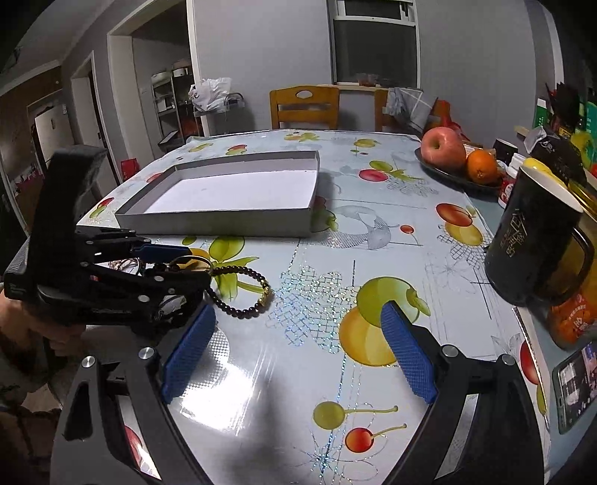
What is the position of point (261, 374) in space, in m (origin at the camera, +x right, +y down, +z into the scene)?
(-0.023, 0.088, 0.137)

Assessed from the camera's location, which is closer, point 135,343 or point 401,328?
point 401,328

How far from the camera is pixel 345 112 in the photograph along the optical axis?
120.8 cm

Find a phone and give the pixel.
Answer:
(575, 388)

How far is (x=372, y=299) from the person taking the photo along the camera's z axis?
0.180 m

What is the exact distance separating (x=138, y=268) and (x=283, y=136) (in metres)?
0.556

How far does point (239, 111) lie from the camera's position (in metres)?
1.354

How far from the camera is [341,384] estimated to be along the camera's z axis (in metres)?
0.128

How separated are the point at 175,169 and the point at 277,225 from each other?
316 mm

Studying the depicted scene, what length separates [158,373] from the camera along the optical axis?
62mm

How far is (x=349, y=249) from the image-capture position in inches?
9.05

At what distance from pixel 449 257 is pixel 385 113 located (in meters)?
1.108

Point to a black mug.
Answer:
(537,238)

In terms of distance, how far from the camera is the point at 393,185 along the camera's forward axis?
1.110ft

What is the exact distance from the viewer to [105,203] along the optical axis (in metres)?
0.414

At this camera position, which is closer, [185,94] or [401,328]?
[401,328]

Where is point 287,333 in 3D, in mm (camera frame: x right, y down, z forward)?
(-6, 66, 162)

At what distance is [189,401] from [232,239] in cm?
18.0

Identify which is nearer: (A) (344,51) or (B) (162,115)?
(A) (344,51)
